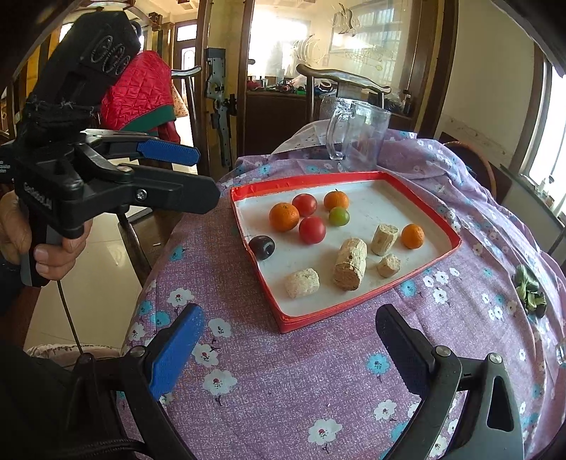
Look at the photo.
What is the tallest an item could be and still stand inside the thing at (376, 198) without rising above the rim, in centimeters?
2.9 cm
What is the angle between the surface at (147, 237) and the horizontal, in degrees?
0 deg
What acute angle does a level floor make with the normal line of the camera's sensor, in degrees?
41 deg
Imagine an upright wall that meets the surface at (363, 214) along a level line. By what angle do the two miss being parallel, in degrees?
88 deg
